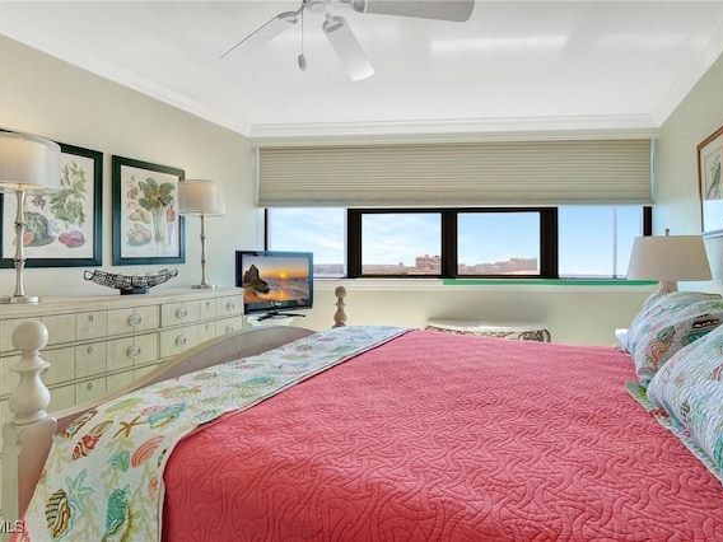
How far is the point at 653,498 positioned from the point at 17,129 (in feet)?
9.44

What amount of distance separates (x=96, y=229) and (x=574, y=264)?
3665 millimetres

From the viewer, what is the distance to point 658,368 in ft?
4.62

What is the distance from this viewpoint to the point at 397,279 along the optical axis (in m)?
4.10

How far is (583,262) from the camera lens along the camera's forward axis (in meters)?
4.01

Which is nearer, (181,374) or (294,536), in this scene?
(294,536)

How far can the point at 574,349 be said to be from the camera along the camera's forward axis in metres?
2.00

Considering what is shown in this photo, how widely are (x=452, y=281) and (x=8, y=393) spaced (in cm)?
318

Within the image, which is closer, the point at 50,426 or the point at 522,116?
the point at 50,426

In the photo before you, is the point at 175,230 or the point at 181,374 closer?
the point at 181,374

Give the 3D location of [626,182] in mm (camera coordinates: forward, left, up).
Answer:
(3786, -2130, 712)

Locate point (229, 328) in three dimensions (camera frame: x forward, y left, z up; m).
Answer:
(3.19, 0.92, -0.41)

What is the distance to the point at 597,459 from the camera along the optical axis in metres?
0.86

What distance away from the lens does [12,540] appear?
0.98 m

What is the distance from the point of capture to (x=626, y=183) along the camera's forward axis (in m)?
3.79

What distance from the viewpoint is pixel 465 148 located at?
12.9 ft

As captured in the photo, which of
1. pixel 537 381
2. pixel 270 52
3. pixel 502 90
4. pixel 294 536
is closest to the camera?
pixel 294 536

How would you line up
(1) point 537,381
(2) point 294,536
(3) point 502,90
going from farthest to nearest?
(3) point 502,90 > (1) point 537,381 > (2) point 294,536

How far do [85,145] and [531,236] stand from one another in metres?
3.44

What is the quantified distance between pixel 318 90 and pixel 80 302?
79.7 inches

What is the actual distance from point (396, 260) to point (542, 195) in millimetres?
1337

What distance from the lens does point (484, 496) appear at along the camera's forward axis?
73cm

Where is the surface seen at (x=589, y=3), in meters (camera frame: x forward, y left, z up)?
(2.12, -1.03, 1.21)
